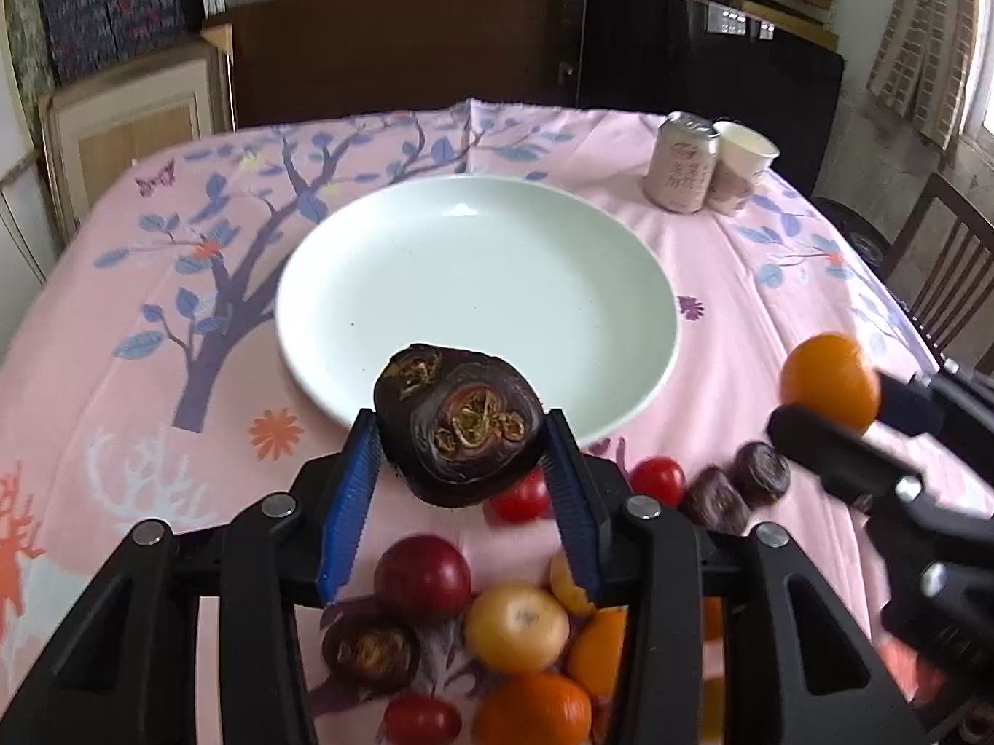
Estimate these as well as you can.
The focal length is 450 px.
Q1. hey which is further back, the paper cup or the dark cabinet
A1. The dark cabinet.

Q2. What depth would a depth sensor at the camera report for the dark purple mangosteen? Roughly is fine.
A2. About 106 mm.

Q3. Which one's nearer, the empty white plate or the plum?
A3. The plum.

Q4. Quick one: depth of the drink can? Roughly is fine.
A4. About 372 mm.

